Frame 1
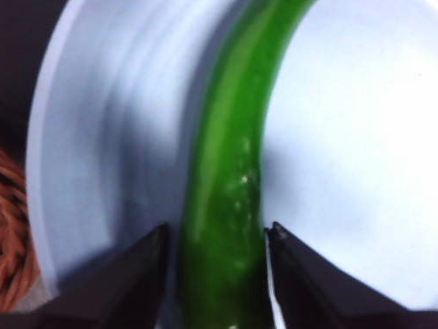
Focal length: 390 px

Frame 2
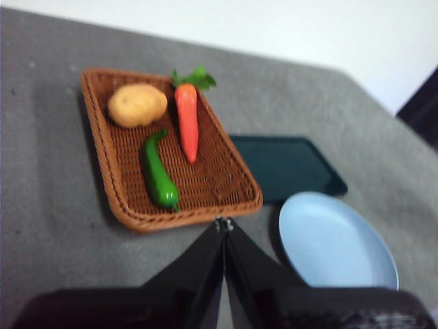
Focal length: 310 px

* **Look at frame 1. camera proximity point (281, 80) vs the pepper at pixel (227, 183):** the pepper at pixel (227, 183)
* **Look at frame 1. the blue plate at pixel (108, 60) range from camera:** 11.8 cm
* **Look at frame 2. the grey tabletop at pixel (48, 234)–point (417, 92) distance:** 149.5 cm
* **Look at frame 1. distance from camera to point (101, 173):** 12.5 cm
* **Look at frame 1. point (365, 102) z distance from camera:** 16.3 cm
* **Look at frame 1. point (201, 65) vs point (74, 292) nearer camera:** point (74, 292)
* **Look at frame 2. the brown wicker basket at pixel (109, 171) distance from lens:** 35.0 cm
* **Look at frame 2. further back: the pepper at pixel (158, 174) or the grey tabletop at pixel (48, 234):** the pepper
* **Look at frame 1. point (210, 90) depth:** 11.9 cm
